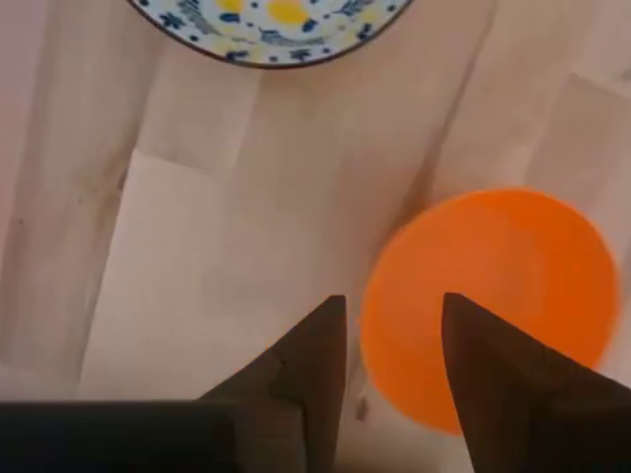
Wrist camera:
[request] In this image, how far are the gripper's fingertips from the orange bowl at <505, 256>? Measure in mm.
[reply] 133
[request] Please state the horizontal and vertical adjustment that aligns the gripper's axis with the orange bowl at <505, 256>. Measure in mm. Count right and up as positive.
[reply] 68, -32
